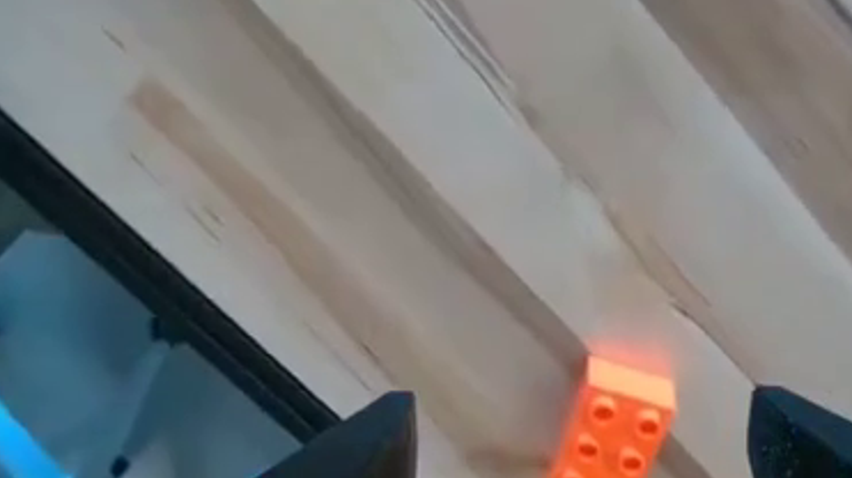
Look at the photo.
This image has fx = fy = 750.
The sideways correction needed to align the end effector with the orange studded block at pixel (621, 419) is 25 mm right.
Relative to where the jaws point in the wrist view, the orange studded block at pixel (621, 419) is 77 mm down.
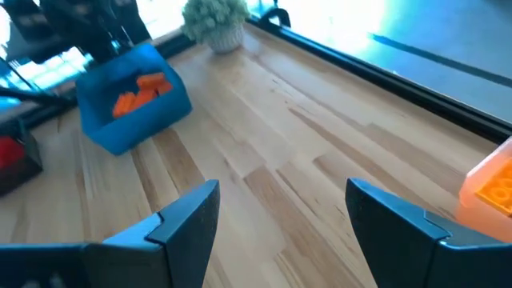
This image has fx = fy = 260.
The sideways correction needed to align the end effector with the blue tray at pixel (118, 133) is 258 mm left.
